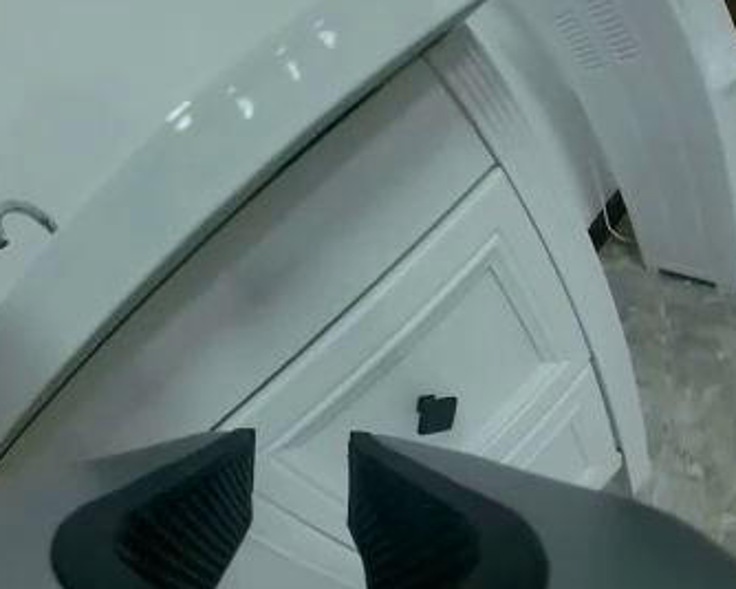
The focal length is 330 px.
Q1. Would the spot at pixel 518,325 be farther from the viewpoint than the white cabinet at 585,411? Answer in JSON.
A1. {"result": false}

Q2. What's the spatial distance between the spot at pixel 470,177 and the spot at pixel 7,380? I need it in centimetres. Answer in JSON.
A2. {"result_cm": 31.0}

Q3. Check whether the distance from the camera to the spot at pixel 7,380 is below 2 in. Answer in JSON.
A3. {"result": false}

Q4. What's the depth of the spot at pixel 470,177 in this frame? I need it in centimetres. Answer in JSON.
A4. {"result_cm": 22.7}

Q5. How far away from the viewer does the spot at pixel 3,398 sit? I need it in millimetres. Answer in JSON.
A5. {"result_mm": 109}

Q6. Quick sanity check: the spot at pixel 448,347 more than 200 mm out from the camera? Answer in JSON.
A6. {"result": true}

